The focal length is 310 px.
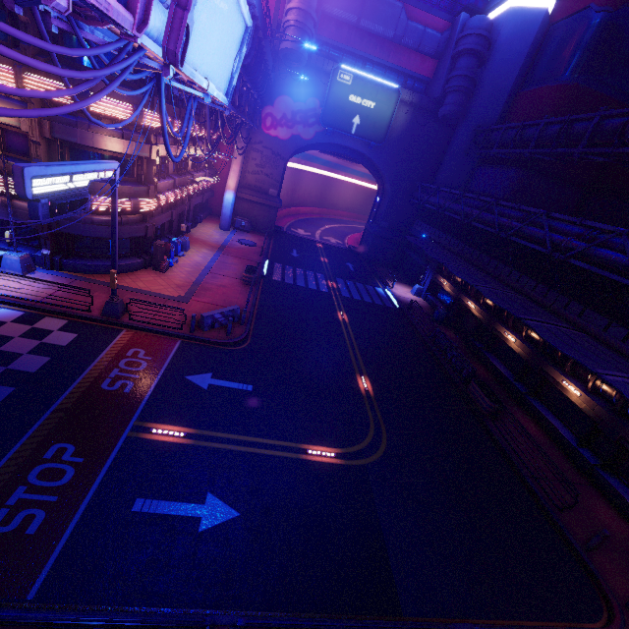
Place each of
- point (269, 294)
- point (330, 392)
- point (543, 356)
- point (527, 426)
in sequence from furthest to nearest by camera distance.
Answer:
1. point (269, 294)
2. point (543, 356)
3. point (527, 426)
4. point (330, 392)

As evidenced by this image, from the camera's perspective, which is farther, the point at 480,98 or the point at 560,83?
the point at 480,98

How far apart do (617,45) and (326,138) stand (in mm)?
25188

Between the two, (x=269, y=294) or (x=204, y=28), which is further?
(x=269, y=294)

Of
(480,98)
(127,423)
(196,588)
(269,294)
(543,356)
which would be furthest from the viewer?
(480,98)

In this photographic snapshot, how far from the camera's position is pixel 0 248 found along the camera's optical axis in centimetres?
1741

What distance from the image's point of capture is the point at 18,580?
6.87m

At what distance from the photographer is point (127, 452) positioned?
10039mm

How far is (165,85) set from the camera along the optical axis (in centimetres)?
2056

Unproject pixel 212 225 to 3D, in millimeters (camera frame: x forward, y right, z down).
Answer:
(35656, -11533, -10084)

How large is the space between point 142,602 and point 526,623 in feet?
33.7

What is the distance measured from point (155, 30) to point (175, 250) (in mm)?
17790

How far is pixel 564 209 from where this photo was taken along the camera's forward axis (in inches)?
1195

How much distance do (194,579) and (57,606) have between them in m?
2.73

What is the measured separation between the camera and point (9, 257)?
53.5ft

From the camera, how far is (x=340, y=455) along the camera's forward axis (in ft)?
40.3

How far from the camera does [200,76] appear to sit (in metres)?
9.47

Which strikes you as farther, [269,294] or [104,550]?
[269,294]

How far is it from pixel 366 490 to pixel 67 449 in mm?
9762

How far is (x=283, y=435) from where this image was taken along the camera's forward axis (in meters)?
12.4

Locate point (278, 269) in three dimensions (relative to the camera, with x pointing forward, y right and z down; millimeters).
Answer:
(29250, -3336, -4159)

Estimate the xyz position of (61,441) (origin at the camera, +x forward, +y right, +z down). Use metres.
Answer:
(9.77, -7.86, 3.95)

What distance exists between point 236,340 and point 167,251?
9735mm
